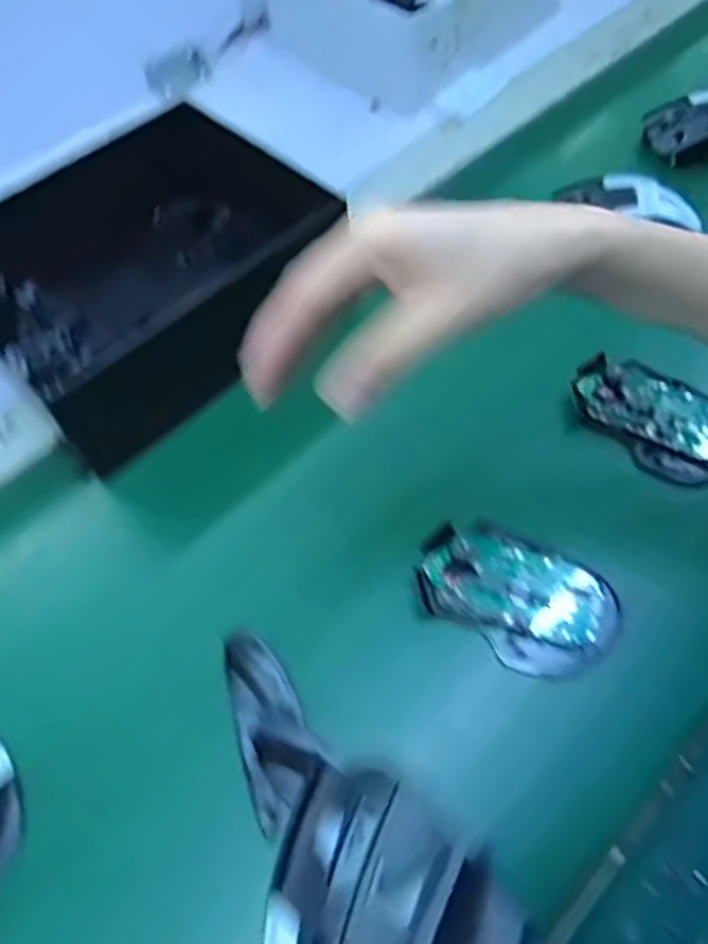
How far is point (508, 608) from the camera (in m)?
0.402
